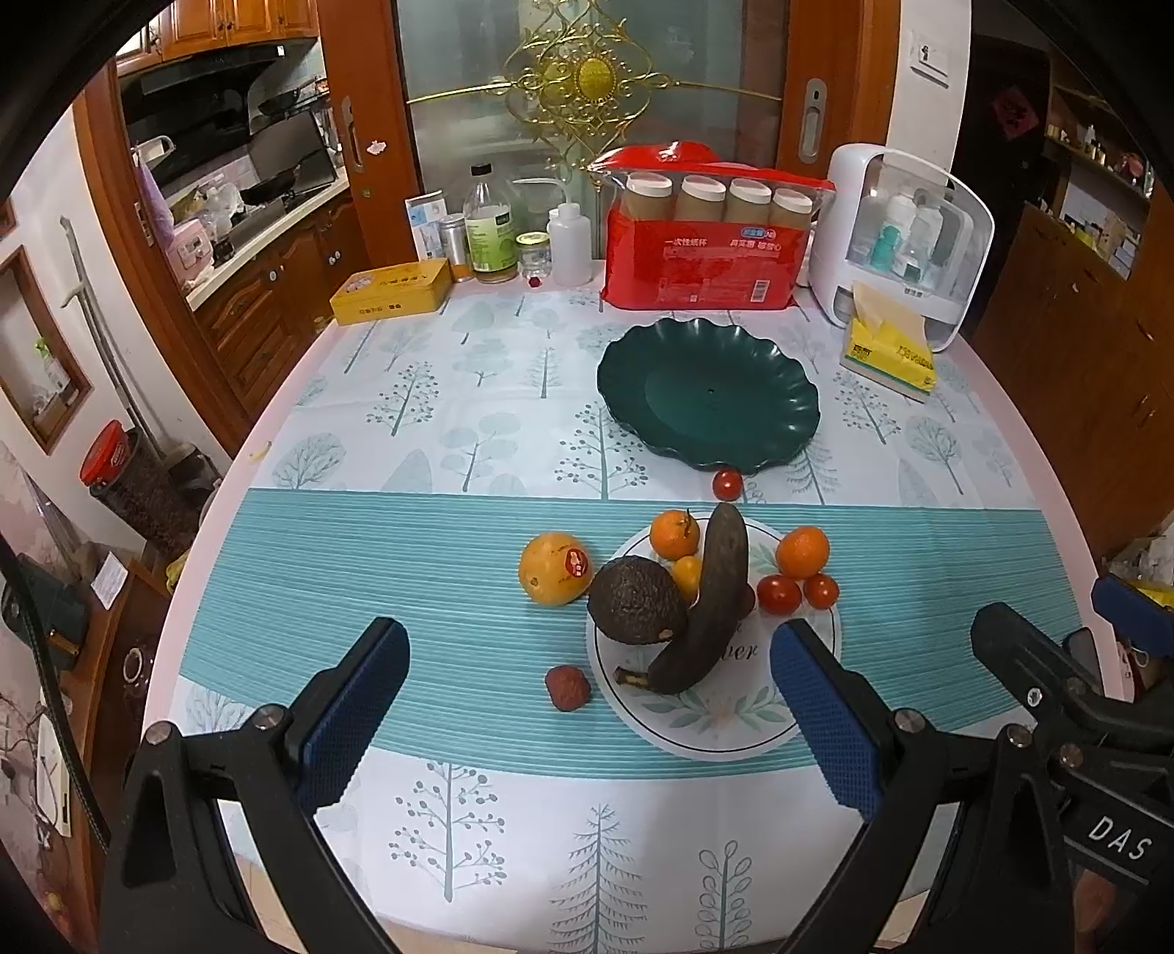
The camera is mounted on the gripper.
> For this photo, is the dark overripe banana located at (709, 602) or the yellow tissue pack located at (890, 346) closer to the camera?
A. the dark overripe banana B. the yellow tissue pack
A
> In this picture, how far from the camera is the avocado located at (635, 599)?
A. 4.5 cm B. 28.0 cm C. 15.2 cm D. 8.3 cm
B
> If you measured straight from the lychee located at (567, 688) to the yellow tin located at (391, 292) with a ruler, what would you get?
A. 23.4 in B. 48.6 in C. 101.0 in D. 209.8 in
A
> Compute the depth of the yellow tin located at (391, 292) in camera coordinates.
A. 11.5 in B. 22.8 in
B
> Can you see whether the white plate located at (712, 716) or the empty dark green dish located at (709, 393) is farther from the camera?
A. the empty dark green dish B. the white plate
A
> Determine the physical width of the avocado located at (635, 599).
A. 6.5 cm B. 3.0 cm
A
